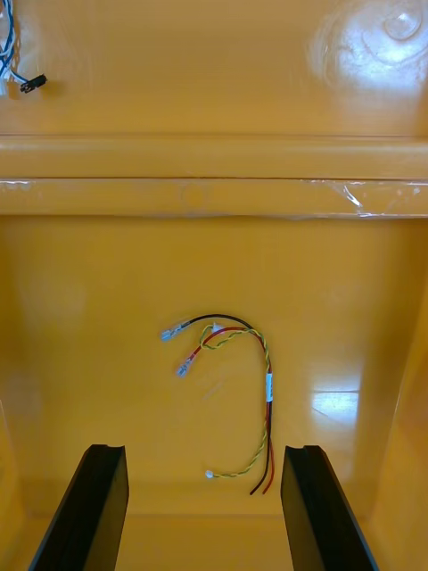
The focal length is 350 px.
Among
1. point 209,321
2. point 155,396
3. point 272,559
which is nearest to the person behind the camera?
point 209,321

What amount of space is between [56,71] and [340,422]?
0.987 feet

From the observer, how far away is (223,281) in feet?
0.756

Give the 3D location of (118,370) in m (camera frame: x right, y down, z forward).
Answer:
(-0.064, 0.062, 0.254)

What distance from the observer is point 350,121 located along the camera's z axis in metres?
0.197

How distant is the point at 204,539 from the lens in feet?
0.969

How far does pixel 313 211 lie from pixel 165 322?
5.12 inches

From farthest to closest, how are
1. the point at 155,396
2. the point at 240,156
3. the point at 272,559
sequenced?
1. the point at 272,559
2. the point at 155,396
3. the point at 240,156

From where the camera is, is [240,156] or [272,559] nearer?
[240,156]

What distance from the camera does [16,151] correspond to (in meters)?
0.143

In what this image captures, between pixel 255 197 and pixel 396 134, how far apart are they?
113 mm

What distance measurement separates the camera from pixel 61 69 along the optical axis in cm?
18.8

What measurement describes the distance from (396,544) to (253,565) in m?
0.111

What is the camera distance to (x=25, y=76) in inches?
7.43

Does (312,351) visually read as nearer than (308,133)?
No

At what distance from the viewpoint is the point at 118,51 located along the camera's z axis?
0.185m

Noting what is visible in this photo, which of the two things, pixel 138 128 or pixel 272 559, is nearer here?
pixel 138 128

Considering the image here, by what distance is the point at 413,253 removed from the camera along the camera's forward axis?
0.224m

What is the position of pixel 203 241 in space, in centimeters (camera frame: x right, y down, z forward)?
(-0.2, -2.7, 22.1)

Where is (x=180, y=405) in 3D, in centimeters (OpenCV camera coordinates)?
(-2.0, 9.1, 26.5)

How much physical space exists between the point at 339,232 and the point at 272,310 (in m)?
0.066

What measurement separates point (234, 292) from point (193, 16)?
15.5 centimetres

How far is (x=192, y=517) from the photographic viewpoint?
30.7 centimetres
